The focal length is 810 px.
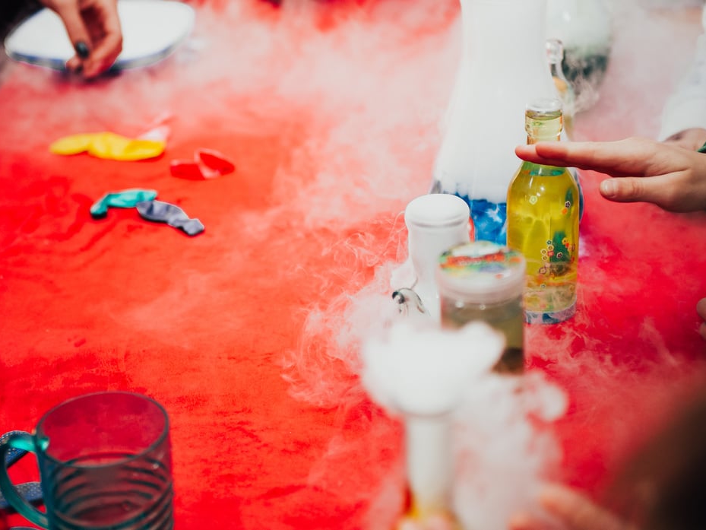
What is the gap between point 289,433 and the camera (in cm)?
92

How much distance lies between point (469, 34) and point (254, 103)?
3.39ft

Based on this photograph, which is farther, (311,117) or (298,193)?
(311,117)

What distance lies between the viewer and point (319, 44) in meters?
2.47

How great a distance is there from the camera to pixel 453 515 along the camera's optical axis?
0.56m

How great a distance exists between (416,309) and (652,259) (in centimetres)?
46

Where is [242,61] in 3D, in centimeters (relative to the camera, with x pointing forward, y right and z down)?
(239, -33, -60)

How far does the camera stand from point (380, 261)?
124cm

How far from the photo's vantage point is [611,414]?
90 centimetres

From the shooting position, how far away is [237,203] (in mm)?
1539

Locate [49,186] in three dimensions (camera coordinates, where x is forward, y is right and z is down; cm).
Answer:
(167, -63, -16)

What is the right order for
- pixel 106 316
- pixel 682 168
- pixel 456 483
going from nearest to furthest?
1. pixel 456 483
2. pixel 682 168
3. pixel 106 316

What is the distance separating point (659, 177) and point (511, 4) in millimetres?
303

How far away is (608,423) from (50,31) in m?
2.15

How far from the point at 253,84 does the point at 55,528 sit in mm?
1697

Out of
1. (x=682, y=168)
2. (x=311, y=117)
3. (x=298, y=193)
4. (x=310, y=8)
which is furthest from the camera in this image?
(x=310, y=8)

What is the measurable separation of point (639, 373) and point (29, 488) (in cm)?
69

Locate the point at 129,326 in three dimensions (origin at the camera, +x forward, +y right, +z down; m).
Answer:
(1.18, -0.33, 0.09)

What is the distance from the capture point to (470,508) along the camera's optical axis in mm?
612

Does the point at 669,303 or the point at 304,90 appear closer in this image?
the point at 669,303

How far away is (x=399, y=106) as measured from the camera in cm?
194

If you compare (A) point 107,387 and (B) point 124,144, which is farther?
(B) point 124,144

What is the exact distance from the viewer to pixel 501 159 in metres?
1.13
